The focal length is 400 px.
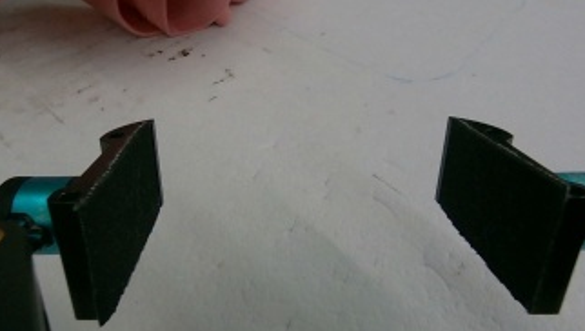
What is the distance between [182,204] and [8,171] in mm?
73

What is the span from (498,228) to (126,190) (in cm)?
7.7

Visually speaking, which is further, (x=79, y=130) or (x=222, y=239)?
(x=79, y=130)

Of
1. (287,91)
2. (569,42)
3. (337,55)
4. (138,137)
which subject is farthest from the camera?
(569,42)

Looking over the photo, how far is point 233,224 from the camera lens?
14.1 cm

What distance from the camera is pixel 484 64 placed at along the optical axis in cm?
22.5

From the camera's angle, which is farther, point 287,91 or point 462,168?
point 287,91

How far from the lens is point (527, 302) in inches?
3.11

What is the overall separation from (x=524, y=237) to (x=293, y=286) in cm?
7.0

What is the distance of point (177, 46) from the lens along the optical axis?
8.56 inches

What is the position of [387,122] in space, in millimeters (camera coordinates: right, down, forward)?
(43, -20, 185)

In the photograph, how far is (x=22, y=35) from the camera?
0.705 ft

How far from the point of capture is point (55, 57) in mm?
202

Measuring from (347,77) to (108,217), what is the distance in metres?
0.16

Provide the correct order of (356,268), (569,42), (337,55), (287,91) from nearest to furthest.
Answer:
(356,268) < (287,91) < (337,55) < (569,42)

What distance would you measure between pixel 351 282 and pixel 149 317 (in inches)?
2.49

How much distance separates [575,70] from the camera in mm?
227

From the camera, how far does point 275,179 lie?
0.16 meters

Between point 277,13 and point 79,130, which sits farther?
point 277,13

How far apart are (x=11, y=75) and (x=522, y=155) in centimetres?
22.2

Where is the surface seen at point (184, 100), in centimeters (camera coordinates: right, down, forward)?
(-5.2, -3.1, 18.5)

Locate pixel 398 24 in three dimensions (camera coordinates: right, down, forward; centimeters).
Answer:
(6.7, -8.9, 25.1)

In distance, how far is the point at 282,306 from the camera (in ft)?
0.40
